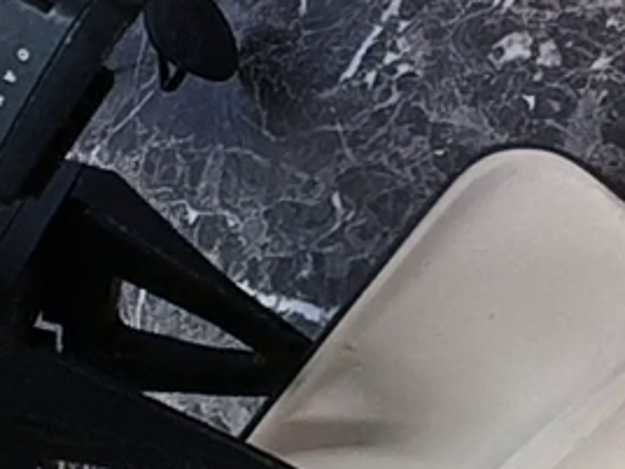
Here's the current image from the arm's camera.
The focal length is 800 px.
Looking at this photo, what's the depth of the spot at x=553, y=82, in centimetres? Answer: 22.9 cm or so.
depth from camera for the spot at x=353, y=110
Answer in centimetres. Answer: Around 29.4 cm.
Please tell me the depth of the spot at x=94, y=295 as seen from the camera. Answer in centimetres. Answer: Somewhere near 21.0 cm.
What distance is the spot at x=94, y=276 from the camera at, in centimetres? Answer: 20.7 cm or so.
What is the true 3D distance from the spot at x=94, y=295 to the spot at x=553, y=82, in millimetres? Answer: I'd say 145 mm.
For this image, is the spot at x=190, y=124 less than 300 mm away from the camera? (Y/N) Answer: N.
